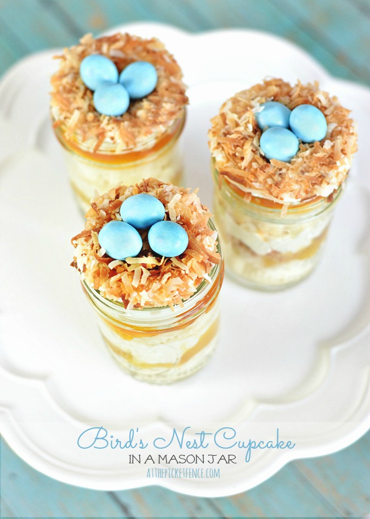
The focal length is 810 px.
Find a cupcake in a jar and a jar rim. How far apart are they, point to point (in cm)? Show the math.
Cupcake in a jar: pixel (278, 178), depth: about 41.4 cm
Jar rim: pixel (163, 310), depth: about 38.7 cm
Difference across the image: about 8.7 cm
Depth difference = 41.4 - 38.7 = 2.7 cm
Straight-line distance = sqrt(difference across the image^2 + depth difference^2) = sqrt(8.7^2 + 2.7^2) = 9.1 cm
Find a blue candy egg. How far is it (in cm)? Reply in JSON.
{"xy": [142, 211], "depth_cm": 38.9}
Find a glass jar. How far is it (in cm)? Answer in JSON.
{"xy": [161, 332], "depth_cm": 40.3}
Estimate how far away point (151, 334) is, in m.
0.404
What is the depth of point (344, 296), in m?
0.485
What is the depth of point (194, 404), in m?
0.452
